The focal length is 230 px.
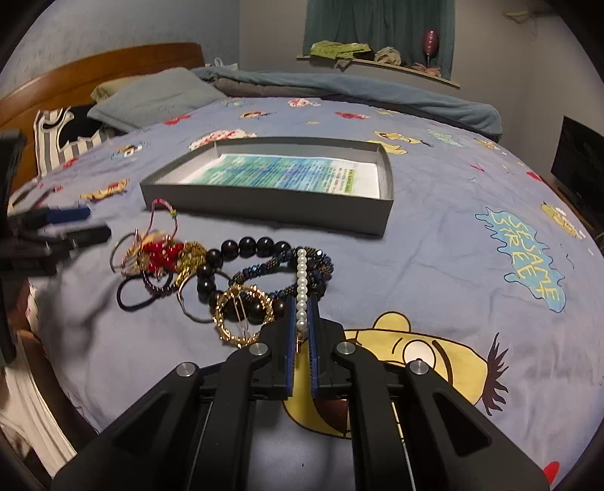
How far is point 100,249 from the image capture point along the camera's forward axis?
0.200 m

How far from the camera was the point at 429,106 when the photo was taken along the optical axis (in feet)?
2.820

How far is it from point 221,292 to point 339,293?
3.17 inches

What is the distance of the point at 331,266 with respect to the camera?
0.158 metres

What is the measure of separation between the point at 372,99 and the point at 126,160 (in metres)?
1.092

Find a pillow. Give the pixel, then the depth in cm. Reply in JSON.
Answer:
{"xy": [150, 100], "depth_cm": 71.6}

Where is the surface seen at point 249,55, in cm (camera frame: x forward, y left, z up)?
(180.8, 52.7, 205.5)

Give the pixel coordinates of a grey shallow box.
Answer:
(384, 178)

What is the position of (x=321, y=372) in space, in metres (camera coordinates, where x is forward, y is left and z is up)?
(0.063, -0.007, -0.038)

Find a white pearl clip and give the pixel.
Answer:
(302, 279)

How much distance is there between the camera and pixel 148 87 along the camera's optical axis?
2.413 feet

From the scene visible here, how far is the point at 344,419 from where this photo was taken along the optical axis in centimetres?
10.1

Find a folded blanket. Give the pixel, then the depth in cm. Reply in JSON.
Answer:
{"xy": [339, 86], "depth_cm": 97.5}

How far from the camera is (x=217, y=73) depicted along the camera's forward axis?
1082 mm

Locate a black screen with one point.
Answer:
[581, 165]

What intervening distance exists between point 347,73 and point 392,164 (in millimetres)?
2113

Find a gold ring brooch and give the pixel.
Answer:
[242,315]

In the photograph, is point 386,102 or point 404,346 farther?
point 386,102

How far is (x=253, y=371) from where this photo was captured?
6.5cm

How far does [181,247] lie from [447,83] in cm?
252.7

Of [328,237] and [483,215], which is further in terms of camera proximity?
[483,215]

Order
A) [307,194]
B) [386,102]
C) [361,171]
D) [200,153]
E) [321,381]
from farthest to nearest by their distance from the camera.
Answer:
[386,102] > [200,153] > [361,171] > [307,194] > [321,381]

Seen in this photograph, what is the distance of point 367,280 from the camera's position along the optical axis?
15.8 cm
